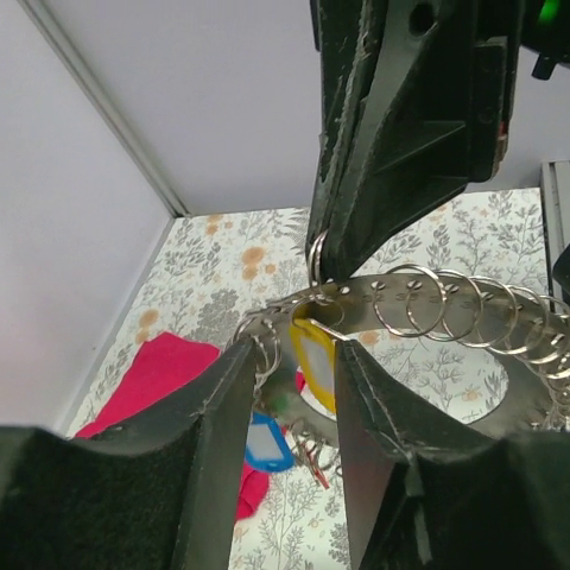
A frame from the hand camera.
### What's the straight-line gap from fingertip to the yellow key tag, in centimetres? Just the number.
0.8

